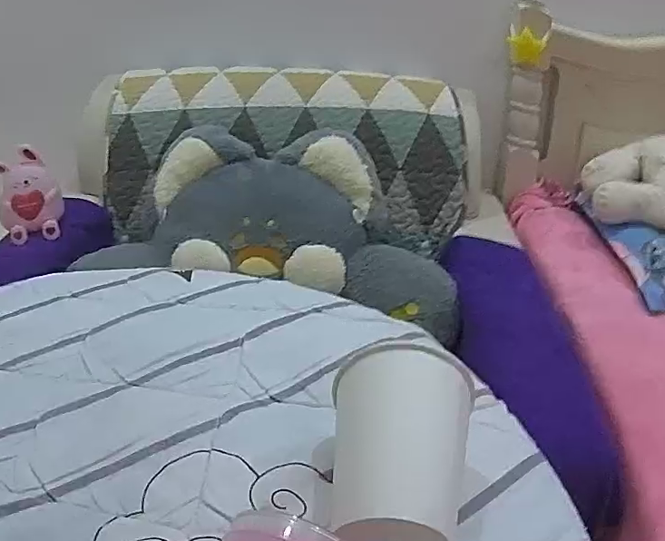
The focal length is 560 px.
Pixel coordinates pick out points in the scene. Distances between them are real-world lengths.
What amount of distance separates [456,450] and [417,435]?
0.83 inches

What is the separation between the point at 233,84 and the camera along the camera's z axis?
102.9 centimetres

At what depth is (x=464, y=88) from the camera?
3.631 feet

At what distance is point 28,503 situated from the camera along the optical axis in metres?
0.230

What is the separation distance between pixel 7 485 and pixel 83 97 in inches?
43.65

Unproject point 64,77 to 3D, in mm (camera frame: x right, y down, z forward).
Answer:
(-562, -469, 1123)

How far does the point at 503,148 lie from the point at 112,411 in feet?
3.376

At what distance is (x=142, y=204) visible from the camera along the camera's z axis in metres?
0.979

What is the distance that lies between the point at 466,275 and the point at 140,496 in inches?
25.97

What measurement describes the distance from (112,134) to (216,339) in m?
0.774

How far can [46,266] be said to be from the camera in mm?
791

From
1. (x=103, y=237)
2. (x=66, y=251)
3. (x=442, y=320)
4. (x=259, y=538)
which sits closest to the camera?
(x=259, y=538)

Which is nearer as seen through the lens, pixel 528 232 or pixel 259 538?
pixel 259 538

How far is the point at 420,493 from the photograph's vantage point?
0.203 meters

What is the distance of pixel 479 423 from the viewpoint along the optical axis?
31.7cm

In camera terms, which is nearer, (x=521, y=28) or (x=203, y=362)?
(x=203, y=362)

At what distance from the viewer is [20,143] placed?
1.198 metres

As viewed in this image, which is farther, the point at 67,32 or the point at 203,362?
the point at 67,32

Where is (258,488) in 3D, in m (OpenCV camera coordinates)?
(-0.035, 0.106, 0.258)

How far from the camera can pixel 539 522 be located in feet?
0.837

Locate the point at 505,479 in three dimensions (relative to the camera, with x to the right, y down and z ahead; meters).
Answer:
(0.098, 0.105, 0.279)

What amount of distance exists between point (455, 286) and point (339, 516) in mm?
637

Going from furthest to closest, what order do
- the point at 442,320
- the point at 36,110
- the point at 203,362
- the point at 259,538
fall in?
the point at 36,110, the point at 442,320, the point at 203,362, the point at 259,538
